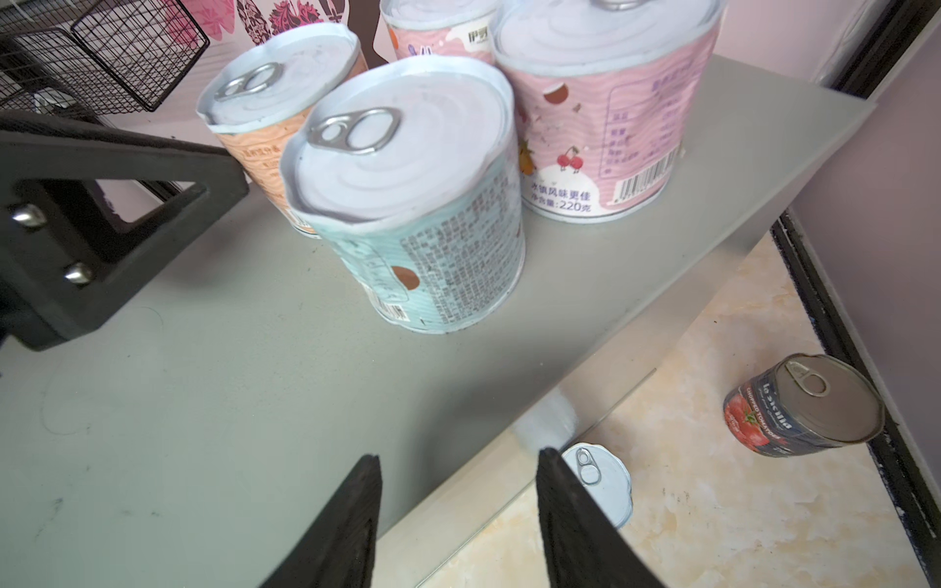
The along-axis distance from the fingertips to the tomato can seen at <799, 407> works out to 14.8 centimetres.
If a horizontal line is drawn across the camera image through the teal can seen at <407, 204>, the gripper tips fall below it.
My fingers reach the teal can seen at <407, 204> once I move 1.1 centimetres left, 6.5 centimetres up and 2.2 centimetres forward.
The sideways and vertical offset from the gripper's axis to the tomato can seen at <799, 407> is 30.6 centimetres right and 14.0 centimetres down.
